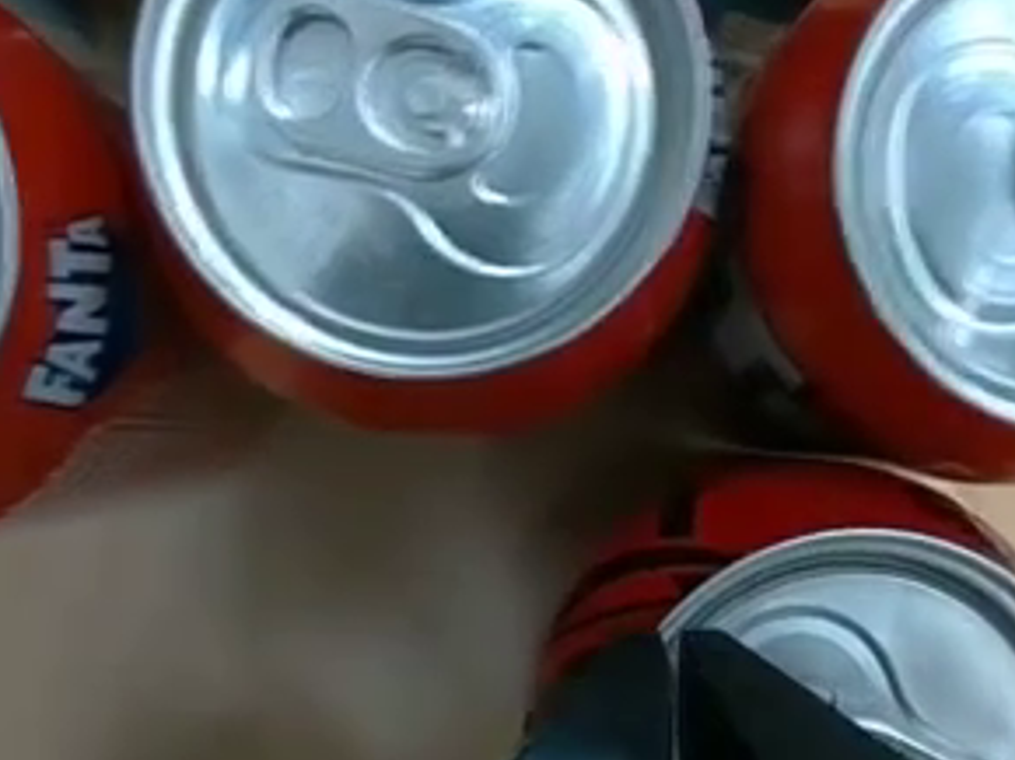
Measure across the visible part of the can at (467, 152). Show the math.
Actual size ≈ 5.4 cm
Opposite edges: (141, 152), (705, 152)
Size in pixels = 705 − 141 = 564 px
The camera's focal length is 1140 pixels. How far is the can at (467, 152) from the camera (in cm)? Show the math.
Depth = focal length × actual size / size in pixels = 1140 × 5.4 / 564 = 10.9 cm
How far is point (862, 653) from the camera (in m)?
0.118
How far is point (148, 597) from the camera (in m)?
0.235
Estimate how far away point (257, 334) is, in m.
0.111
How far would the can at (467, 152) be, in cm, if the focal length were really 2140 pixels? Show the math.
Depth = focal length × actual size / size in pixels = 2140 × 5.4 / 564 = 20.5 cm
